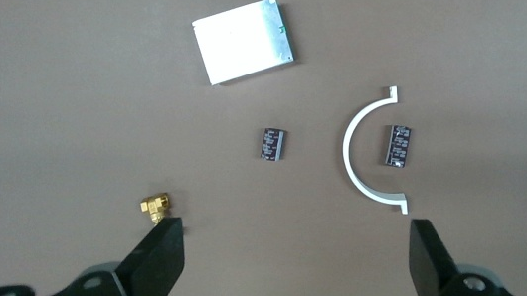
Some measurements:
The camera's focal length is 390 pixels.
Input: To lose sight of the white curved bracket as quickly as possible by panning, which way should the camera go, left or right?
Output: Left.
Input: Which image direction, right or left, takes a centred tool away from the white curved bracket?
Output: Left.
